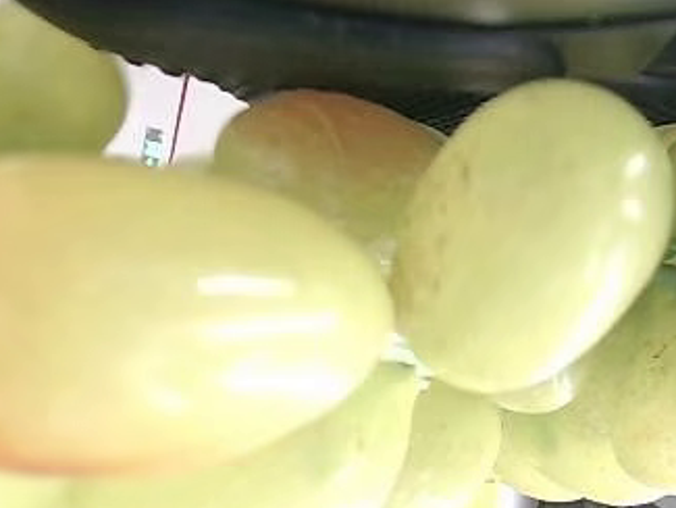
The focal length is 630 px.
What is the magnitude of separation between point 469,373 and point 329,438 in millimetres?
18

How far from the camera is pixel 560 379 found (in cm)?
8.5

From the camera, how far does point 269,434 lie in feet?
0.189

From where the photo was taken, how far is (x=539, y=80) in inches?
2.35

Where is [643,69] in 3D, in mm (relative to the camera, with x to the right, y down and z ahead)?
(31, -19, 61)

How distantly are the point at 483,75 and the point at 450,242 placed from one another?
16mm

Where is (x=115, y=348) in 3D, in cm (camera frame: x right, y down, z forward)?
(-1.6, 0.7, 5.1)

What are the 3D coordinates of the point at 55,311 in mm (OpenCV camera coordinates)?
(-20, 4, 51)

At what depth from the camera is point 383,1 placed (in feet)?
0.181

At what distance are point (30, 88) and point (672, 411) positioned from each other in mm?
84

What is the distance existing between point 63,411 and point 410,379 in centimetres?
3.6

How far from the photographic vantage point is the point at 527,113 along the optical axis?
57mm

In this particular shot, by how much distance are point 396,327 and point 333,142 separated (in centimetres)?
2.1

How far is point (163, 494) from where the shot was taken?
0.068 m

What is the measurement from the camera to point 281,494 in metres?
0.070

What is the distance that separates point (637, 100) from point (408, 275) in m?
0.034

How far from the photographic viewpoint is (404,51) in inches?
2.35

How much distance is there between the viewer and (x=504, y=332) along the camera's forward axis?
5.9cm
